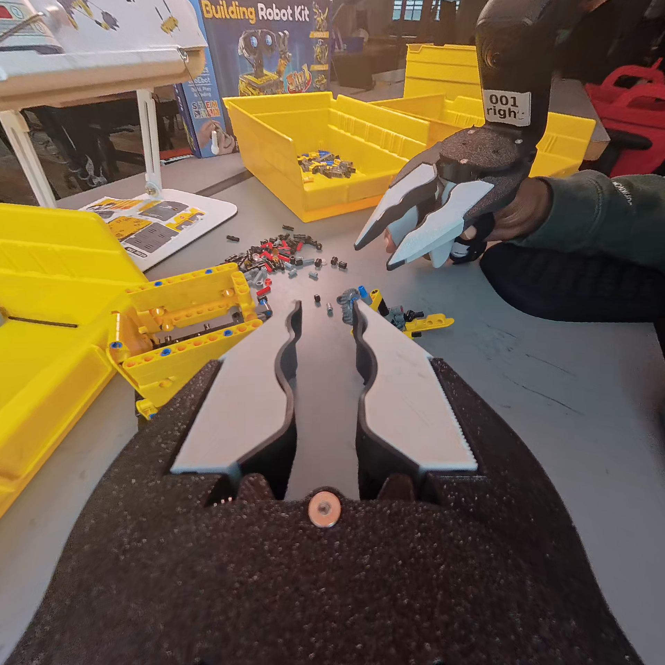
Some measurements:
### Camera distance of pixel column 192, row 262?
About 32.5cm.

### How far back from the lens is pixel column 537, row 446?
About 19.0cm.

### Tell me the distance from the viewpoint to pixel column 378, row 229.
About 24.0cm.

### Range to pixel column 471, row 379?
About 22.6cm.

### Which is nearer in depth, pixel column 619, row 87 or pixel column 468, row 469?
Pixel column 468, row 469.

### Where along the depth axis is pixel column 72, row 145, counting from the camera?
About 150.7cm.

